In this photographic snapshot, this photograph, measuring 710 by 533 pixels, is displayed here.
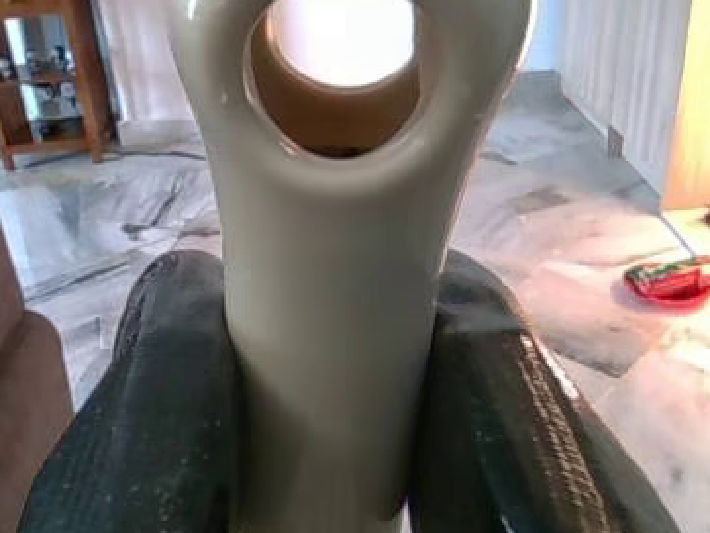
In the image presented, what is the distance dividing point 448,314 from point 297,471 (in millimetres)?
23

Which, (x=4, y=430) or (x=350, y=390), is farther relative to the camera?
(x=4, y=430)

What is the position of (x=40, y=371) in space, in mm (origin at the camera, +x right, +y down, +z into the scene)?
(-346, 116, 848)

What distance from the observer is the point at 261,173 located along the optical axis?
0.065 meters

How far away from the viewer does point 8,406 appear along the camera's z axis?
788 millimetres

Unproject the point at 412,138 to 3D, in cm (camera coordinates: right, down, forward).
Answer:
(0.4, -1.0, 6.4)

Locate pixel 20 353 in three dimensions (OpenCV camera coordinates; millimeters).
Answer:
(-360, 94, 828)

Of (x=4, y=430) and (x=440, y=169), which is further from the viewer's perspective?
(x=4, y=430)

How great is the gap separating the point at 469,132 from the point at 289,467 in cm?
3.7

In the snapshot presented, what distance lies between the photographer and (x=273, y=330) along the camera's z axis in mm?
73

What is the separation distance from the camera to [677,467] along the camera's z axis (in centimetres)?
125.3

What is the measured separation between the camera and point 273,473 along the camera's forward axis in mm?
80

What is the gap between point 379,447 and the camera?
0.081 m

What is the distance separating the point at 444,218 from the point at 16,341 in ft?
2.797

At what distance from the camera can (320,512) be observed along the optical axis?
0.273ft

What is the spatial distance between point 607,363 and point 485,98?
148.5cm

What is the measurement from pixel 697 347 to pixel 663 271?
0.684 feet

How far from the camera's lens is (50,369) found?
0.866 metres

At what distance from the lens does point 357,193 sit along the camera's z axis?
0.064m

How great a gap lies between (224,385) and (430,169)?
26 millimetres
